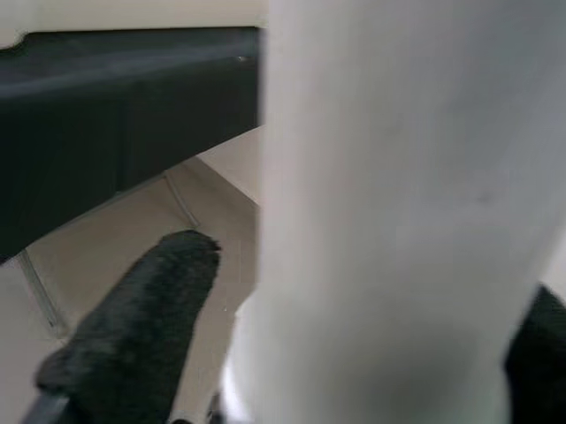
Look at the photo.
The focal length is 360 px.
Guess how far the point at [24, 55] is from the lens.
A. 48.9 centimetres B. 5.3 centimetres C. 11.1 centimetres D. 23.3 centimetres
D
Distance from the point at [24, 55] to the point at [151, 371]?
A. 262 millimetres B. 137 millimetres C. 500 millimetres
A
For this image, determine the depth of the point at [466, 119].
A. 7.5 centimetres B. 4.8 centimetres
A
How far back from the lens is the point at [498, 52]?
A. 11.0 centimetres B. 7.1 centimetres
B
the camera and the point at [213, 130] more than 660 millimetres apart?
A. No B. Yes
A
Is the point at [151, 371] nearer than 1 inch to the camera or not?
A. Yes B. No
B
